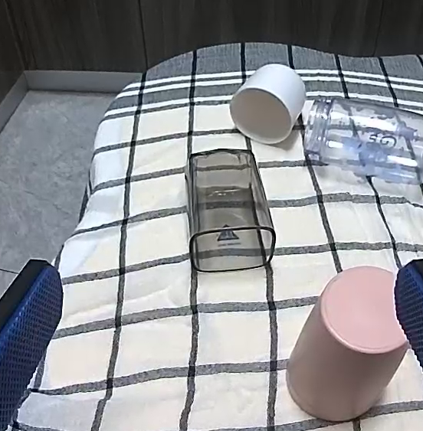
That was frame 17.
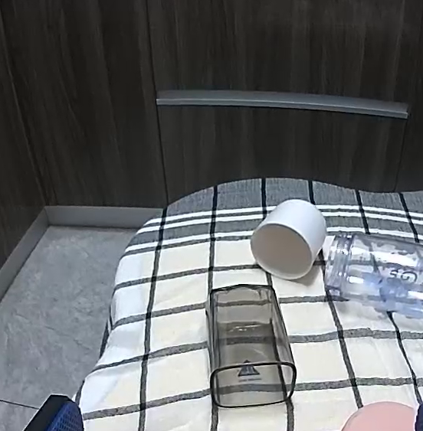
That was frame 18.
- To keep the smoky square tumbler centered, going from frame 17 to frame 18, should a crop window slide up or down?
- Down.
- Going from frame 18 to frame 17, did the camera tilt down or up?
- Down.
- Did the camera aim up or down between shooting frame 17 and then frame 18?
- Up.
